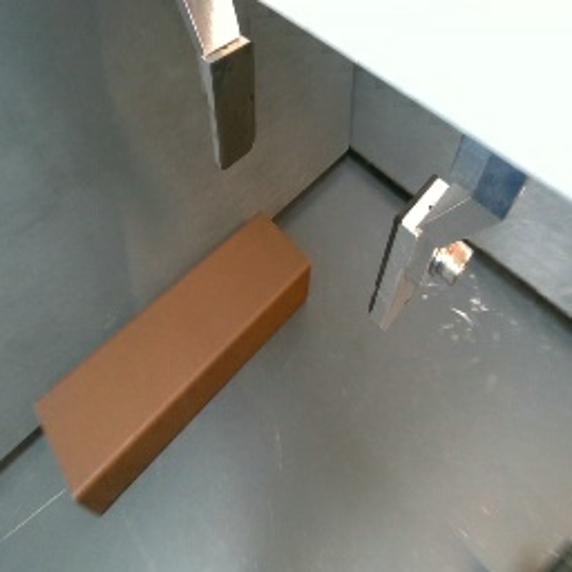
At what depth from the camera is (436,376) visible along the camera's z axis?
21.3 centimetres

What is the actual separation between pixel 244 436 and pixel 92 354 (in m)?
0.09

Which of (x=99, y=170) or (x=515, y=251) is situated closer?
(x=99, y=170)

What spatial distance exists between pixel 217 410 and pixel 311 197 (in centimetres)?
14.6

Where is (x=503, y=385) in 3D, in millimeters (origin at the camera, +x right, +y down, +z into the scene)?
(137, 45, 212)

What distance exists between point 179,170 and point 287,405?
126 mm

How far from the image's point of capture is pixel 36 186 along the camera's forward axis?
7.02 inches

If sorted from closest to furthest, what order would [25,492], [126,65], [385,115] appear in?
1. [25,492]
2. [126,65]
3. [385,115]

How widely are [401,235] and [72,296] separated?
17.1 centimetres

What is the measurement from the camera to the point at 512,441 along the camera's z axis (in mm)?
197

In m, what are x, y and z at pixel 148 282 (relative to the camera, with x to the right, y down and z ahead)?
(-0.079, -0.003, 0.211)

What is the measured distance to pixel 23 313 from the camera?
17.8 centimetres

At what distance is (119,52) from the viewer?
0.20m

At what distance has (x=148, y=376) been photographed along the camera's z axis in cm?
17.7

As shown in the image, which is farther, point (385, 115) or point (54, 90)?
point (385, 115)

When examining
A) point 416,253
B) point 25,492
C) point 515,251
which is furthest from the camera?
point 515,251

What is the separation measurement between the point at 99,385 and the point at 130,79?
0.426ft

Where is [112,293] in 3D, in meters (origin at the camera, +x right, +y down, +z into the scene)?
(-0.096, 0.002, 0.201)

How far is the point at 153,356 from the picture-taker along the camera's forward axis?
0.599 feet

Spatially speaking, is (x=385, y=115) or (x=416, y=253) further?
(x=385, y=115)

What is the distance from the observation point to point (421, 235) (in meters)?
0.10

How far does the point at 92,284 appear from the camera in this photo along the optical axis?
0.20 meters

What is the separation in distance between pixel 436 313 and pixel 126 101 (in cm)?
21.8
